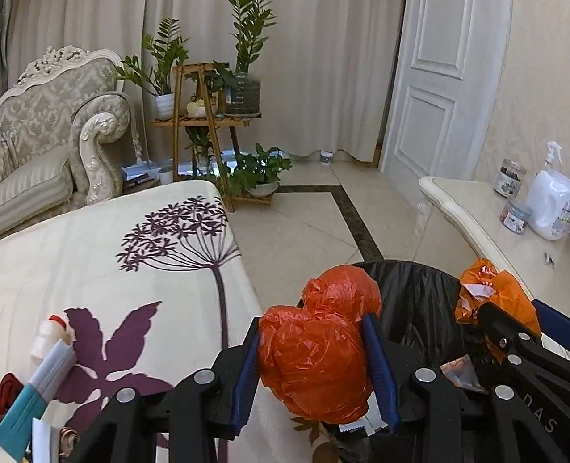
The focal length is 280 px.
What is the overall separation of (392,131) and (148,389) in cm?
190.0

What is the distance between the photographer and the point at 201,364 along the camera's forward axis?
0.135 metres

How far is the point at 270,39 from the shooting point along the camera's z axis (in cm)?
140.3

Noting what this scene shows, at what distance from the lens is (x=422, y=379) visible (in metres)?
0.064

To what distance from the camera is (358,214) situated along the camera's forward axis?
1418 mm

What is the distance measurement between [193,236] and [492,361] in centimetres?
35.2

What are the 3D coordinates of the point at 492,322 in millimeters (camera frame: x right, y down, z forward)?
(114, 49, 114)

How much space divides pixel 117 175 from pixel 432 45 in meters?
1.762

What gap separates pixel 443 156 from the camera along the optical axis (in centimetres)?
118.8

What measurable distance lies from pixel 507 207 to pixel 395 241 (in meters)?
0.799

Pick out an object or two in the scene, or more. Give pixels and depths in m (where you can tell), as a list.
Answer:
- red bag (318, 358): 0.090 m
- tube (39, 380)
- flowered tablecloth (101, 269): 0.199 m

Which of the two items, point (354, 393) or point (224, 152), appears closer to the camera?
point (354, 393)

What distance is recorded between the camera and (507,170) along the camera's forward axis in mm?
556

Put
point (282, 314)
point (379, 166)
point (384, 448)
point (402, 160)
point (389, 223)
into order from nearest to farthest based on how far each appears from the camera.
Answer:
point (282, 314) < point (384, 448) < point (389, 223) < point (402, 160) < point (379, 166)

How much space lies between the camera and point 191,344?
145mm

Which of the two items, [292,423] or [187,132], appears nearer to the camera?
[292,423]

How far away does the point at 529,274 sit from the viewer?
33.1cm

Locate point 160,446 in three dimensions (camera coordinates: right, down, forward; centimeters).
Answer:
(-6.4, 9.9, 9.1)
